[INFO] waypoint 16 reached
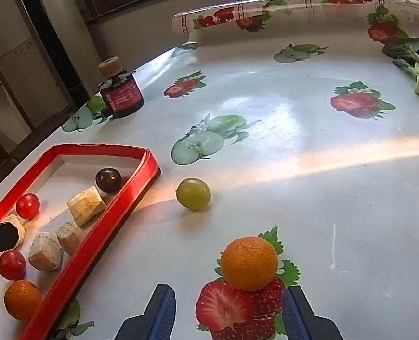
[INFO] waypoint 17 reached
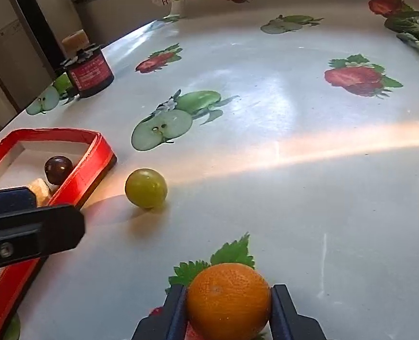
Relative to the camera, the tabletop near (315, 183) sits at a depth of 0.172 m.
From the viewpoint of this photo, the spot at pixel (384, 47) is 0.288 m away.
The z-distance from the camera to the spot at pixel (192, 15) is 0.538 m.
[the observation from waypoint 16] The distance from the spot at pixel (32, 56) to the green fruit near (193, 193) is 2.228 m.
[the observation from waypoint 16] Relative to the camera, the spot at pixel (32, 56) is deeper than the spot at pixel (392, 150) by 1.574 m.
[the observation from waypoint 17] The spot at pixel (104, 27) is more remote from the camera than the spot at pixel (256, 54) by 1.492 m.
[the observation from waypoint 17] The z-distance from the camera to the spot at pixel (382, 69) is 0.253 m.
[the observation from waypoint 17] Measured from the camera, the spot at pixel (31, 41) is 1.618 m away.
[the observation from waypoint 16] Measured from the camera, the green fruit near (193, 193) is 0.237 m away.
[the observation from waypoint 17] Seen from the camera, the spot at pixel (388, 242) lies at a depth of 0.132 m.
